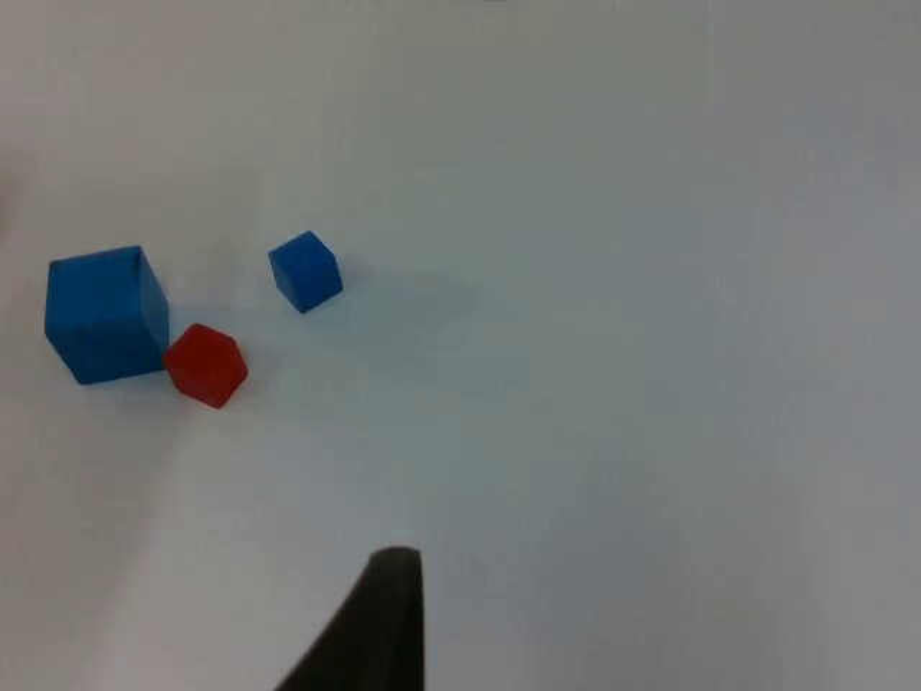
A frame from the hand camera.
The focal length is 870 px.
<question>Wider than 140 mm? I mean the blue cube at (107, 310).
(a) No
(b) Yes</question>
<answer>a</answer>
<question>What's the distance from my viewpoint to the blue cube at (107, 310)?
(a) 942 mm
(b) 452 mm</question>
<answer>b</answer>
